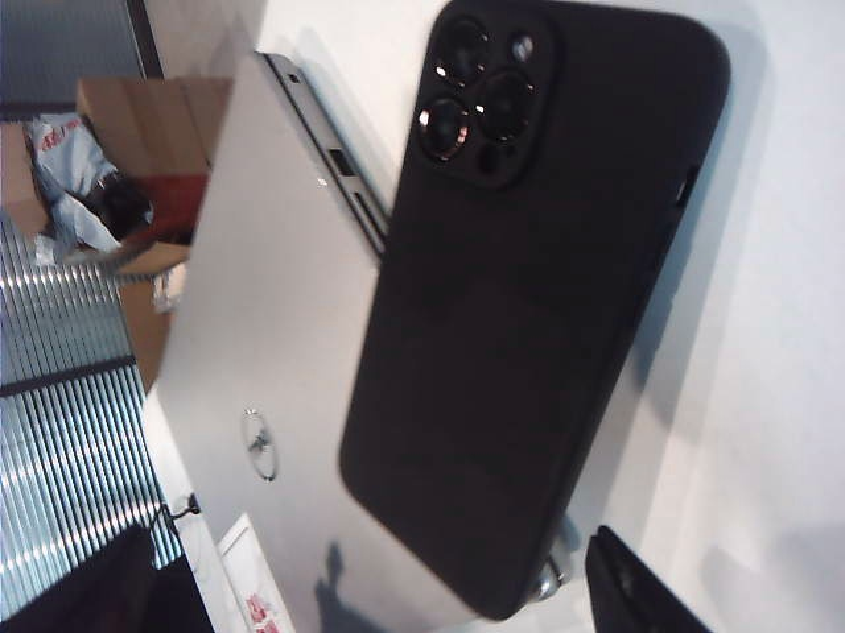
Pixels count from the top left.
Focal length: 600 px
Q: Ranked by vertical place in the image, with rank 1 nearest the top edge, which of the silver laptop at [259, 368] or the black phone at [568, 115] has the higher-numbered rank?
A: the silver laptop
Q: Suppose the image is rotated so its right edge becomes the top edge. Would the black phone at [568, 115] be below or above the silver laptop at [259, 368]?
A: above
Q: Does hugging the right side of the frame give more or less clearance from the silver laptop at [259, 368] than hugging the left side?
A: more
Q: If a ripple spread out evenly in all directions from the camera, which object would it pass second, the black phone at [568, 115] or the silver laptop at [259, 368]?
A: the silver laptop
